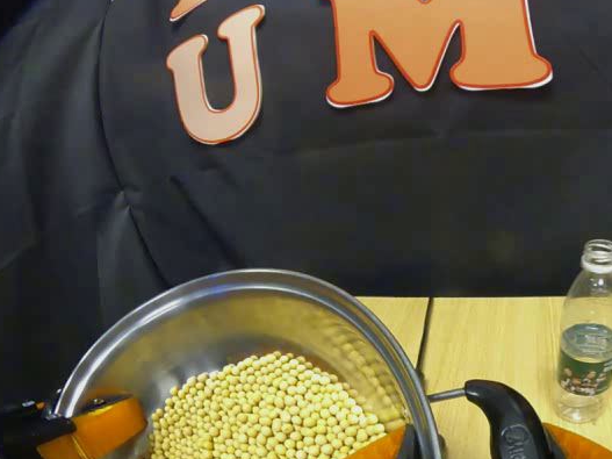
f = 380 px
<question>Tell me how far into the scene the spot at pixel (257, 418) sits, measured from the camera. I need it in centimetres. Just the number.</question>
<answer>20.1</answer>
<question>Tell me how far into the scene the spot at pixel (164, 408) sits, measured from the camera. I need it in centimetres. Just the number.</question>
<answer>23.8</answer>
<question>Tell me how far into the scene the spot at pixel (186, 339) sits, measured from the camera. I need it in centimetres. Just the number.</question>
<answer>25.6</answer>
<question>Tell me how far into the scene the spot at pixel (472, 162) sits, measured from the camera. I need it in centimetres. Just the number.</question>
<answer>56.4</answer>
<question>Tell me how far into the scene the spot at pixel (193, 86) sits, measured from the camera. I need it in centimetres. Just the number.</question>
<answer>70.7</answer>
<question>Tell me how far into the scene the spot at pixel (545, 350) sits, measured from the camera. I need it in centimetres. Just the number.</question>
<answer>41.2</answer>
